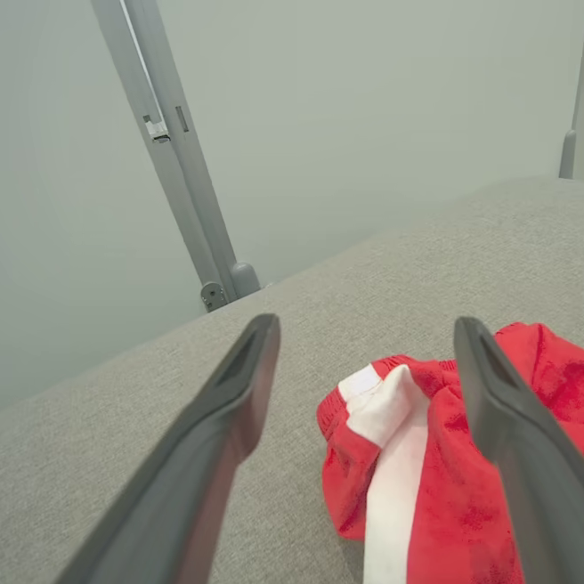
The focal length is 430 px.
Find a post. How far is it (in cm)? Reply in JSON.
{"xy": [176, 179], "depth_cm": 63.2}
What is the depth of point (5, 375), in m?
0.597
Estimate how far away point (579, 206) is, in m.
0.512
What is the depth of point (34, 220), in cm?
54.4
